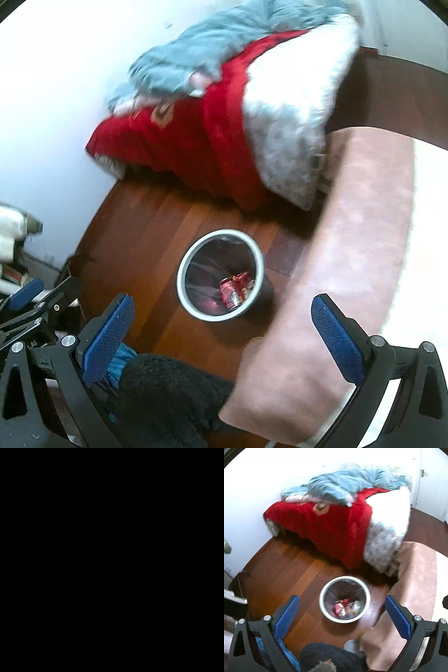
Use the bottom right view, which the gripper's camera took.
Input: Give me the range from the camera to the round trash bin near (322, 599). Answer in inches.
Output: 20.0 in
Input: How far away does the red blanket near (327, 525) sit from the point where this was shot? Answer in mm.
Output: 716 mm
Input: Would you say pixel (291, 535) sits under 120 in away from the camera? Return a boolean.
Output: true
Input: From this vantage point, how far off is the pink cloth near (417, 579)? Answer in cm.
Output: 32.7 cm
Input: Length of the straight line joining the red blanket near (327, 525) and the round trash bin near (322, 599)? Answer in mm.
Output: 489 mm
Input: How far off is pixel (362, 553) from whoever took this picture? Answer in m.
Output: 0.699 m
